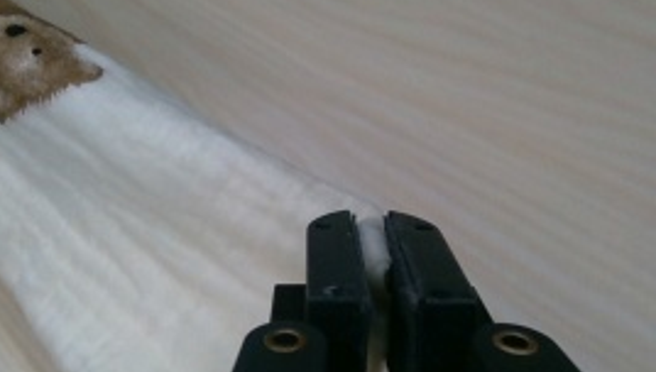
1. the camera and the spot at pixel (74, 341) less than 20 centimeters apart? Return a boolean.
true
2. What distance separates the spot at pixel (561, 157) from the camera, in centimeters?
20.5 centimeters
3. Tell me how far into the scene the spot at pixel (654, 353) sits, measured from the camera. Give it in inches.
6.2 inches
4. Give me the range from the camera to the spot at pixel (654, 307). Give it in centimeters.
16.7 centimeters
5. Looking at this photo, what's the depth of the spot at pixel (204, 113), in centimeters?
22.8 centimeters
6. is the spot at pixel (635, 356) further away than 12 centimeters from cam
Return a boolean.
true
